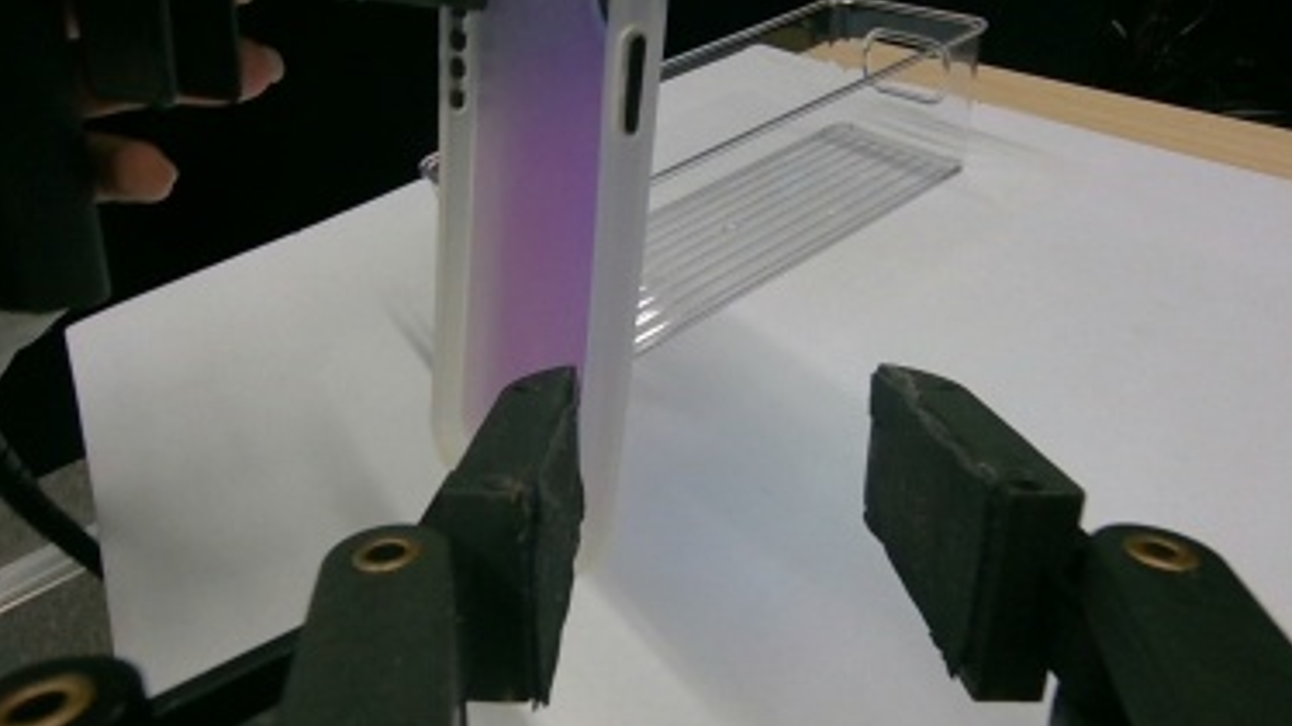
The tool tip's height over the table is 118 mm.
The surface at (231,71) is 148 mm above the table.
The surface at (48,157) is 141 mm above the table.
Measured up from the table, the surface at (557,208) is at 117 mm.
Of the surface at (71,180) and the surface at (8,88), the surface at (8,88) is higher.
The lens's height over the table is 198 mm.
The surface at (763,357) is 0 mm above the table.
